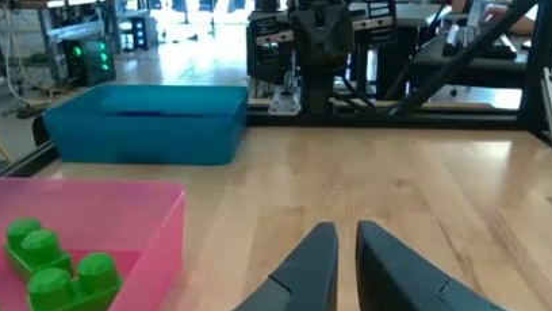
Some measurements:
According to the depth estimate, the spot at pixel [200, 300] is 34.5 centimetres from the camera.
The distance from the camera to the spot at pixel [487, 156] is 61.6 centimetres.
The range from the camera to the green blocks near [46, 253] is 36.1 centimetres.
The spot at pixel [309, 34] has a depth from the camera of 52.3 centimetres.
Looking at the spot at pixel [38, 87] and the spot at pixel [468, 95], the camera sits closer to the spot at pixel [468, 95].
